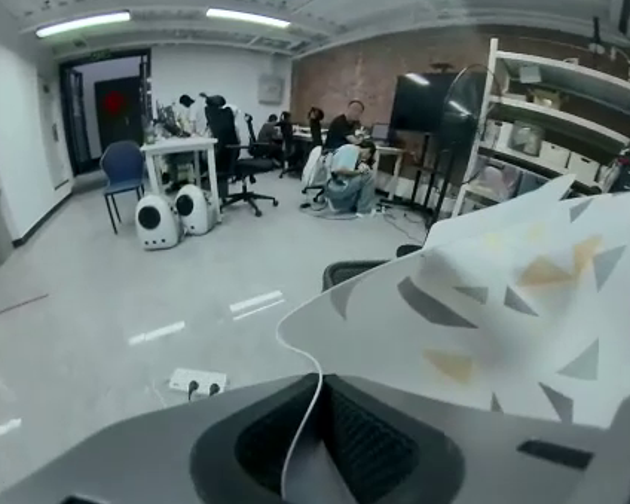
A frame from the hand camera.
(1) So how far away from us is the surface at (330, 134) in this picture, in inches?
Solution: About 99in.
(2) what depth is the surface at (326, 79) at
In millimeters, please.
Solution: Looks like 3739mm.
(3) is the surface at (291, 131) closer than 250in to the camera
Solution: yes
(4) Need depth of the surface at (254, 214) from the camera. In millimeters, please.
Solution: 2233mm.
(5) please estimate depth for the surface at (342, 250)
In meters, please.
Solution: 1.75m from the camera.
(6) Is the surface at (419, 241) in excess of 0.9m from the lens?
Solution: yes
